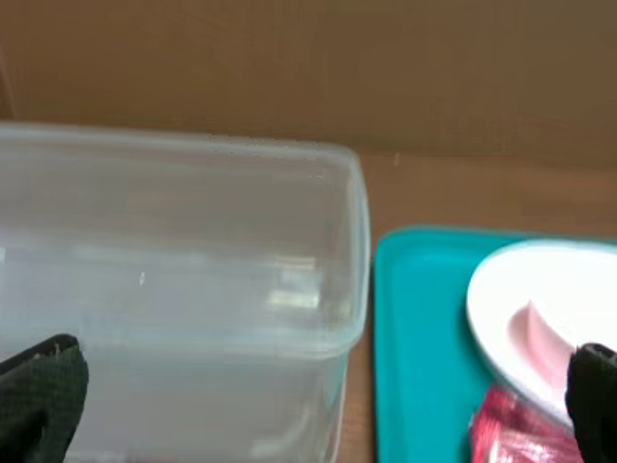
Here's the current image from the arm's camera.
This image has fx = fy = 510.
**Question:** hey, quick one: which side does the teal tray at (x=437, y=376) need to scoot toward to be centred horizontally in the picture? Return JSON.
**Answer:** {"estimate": "left"}

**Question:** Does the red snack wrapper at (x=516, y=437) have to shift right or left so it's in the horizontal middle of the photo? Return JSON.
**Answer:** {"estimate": "left"}

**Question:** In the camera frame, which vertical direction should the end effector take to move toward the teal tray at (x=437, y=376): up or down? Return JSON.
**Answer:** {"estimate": "down"}

